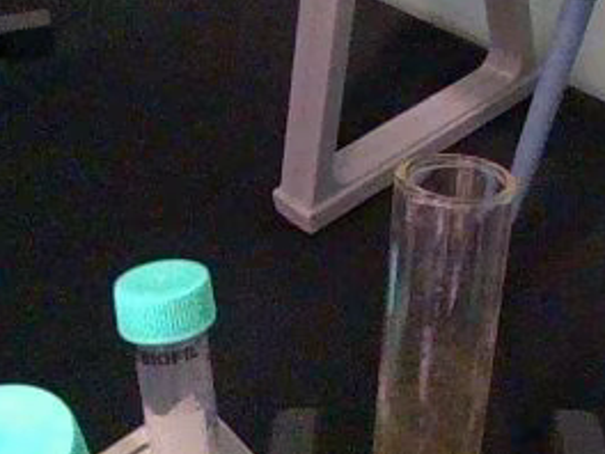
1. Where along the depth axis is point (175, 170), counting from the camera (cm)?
about 44.4 cm
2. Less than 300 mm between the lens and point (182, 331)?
yes
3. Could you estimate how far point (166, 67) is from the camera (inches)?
about 20.4 in
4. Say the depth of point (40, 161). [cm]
about 45.8 cm
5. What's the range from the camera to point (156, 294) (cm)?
about 19.8 cm
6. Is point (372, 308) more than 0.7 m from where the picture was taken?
no
